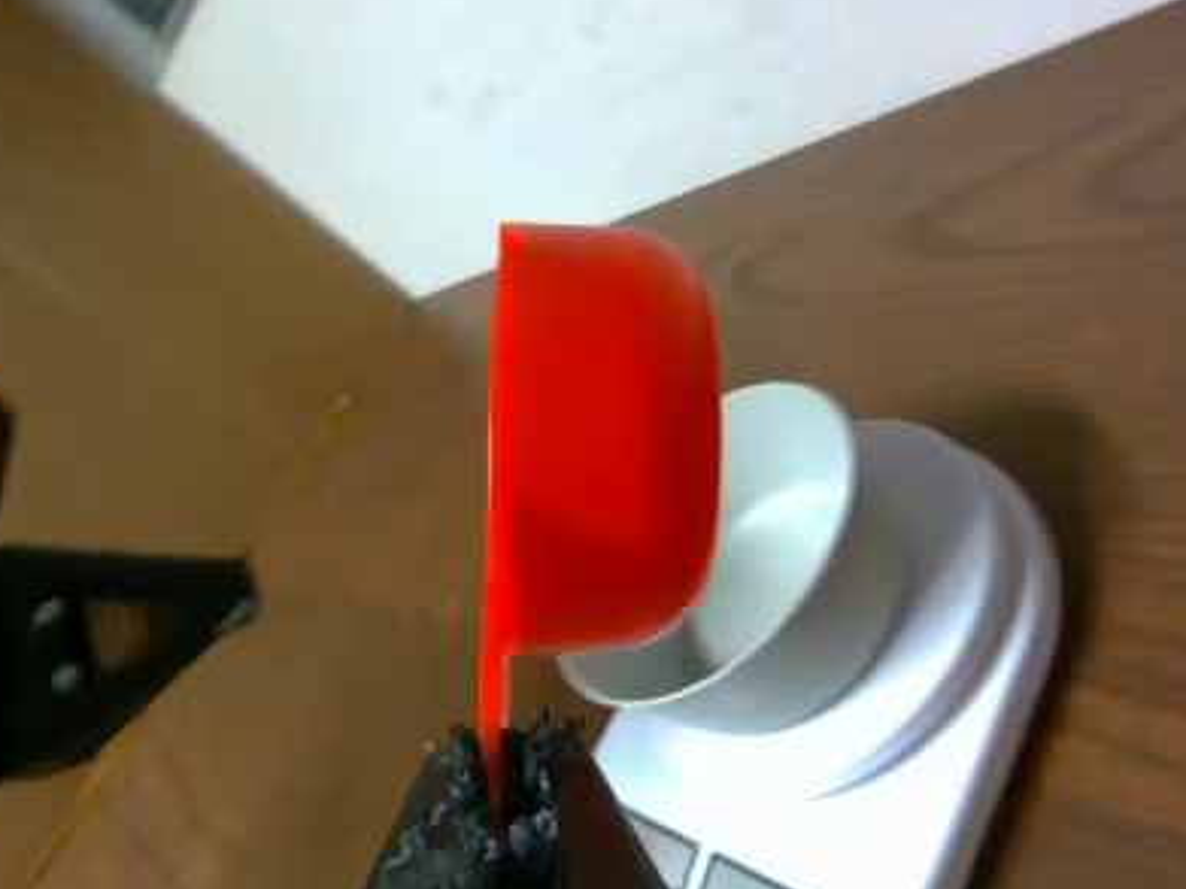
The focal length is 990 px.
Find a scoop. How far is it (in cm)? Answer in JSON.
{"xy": [605, 335], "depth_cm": 9.6}
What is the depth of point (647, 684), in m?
0.323
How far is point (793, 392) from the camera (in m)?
0.314
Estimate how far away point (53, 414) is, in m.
0.953
